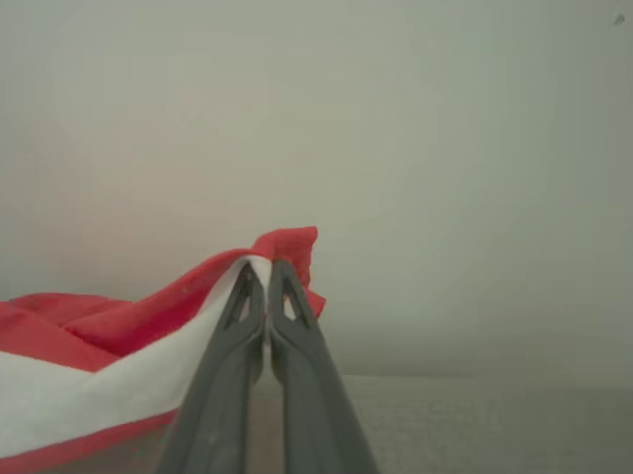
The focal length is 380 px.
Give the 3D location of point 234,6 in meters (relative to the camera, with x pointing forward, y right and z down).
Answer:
(0.249, -0.054, -0.150)

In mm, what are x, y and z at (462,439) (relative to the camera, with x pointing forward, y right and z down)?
(208, 81, 112)

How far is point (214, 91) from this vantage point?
0.271m

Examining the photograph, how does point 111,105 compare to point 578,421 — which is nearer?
point 578,421

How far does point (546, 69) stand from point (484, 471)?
0.253m

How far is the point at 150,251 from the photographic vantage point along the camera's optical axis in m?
0.327

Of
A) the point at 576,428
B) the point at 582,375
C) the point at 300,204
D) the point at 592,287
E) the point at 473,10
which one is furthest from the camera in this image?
the point at 582,375

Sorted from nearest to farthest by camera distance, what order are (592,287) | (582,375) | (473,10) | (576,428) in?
(576,428) < (473,10) < (592,287) < (582,375)

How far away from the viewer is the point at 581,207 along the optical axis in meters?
0.312

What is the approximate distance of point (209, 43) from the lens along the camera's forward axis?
25.8cm

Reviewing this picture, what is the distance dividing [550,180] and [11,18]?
40.6 centimetres

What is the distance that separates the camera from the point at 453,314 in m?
0.357

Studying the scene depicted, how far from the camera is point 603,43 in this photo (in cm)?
26.2

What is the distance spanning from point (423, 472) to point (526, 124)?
0.787ft

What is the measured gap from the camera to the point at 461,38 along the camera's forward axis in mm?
261

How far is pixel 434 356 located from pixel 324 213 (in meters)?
0.190

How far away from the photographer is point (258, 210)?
31.0 centimetres

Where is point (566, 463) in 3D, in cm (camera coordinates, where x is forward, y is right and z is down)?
(19.9, 13.3, 12.0)

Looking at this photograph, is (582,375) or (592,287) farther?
(582,375)

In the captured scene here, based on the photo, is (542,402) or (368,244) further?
(368,244)

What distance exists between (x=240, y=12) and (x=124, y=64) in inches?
3.51

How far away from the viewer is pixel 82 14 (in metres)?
0.248

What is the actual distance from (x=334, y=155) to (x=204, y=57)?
0.114 meters
